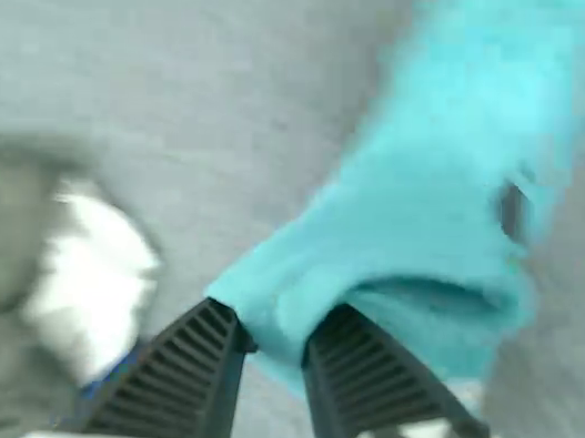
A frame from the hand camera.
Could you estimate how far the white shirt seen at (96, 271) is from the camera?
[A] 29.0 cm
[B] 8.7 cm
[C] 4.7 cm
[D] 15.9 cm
A
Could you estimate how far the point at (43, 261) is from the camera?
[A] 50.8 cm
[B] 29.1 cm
B
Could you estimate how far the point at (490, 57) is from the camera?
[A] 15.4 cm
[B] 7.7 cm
A
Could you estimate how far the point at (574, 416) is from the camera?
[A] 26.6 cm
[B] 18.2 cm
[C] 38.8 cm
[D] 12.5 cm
A
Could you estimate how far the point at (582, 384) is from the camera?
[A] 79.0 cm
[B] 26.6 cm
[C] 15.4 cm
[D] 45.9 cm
B
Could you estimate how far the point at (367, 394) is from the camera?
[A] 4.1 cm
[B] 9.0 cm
B
